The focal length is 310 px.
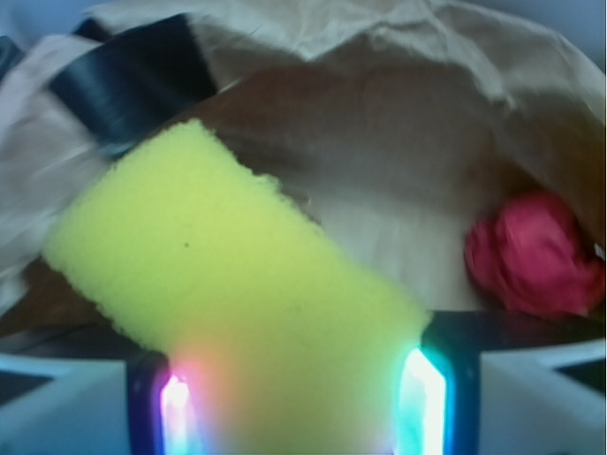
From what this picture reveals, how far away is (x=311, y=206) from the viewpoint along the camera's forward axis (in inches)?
6.78

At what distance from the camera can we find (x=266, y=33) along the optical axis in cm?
7.5

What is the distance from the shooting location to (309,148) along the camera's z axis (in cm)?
16.9

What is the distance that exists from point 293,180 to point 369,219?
1.86 inches

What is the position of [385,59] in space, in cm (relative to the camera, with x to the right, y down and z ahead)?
(2.6, -4.7, 8.3)

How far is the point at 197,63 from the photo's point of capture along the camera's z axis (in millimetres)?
77

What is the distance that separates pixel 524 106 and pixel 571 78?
0.01m

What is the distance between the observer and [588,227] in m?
0.11

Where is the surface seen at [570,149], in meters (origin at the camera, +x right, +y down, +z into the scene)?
(0.094, -0.028, 0.095)

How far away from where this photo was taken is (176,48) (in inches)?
2.90

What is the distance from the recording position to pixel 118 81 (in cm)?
7.2

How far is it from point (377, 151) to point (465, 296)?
0.293 ft

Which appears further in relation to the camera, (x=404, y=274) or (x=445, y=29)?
(x=404, y=274)

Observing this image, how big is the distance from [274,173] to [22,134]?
124 mm

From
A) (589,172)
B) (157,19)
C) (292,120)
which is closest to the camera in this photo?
(157,19)

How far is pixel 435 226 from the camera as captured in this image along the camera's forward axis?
0.17 metres

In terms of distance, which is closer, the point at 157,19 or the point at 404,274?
the point at 157,19

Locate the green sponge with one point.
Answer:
(223, 313)
